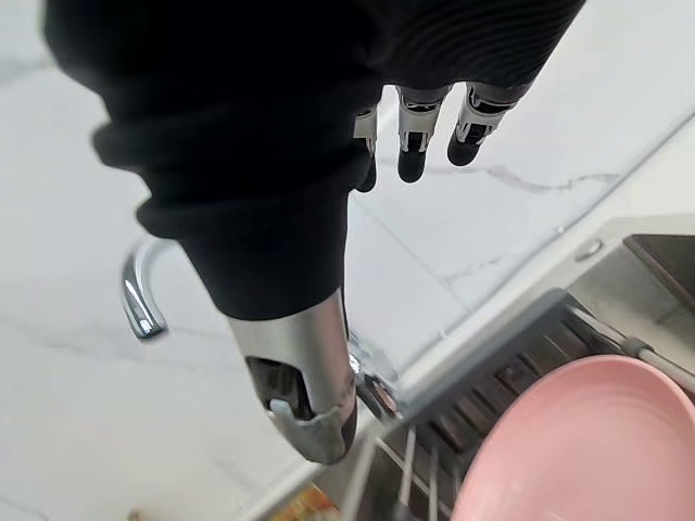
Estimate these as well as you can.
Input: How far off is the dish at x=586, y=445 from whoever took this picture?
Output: 20.8 centimetres
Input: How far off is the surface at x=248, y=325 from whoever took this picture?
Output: 6.6 centimetres
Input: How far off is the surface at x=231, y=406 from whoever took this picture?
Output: 47.7 centimetres
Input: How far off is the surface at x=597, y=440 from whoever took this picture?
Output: 20.2 centimetres
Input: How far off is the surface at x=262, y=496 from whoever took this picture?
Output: 49.9 centimetres
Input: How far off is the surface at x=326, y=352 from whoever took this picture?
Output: 7.0 centimetres
